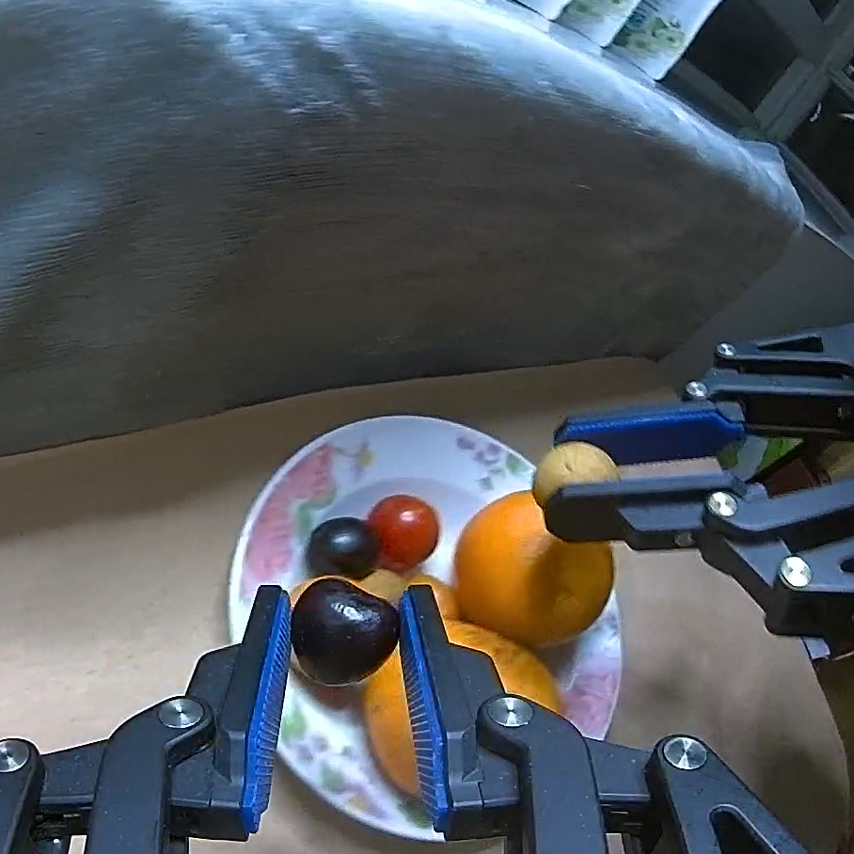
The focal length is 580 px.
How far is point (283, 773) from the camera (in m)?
0.190
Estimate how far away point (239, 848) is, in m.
0.169
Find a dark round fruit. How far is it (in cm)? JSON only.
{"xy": [343, 633], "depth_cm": 11.3}
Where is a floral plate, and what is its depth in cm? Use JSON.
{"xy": [442, 463], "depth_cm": 26.2}
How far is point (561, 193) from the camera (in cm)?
20.2
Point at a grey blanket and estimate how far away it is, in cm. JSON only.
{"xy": [76, 162], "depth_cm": 11.3}
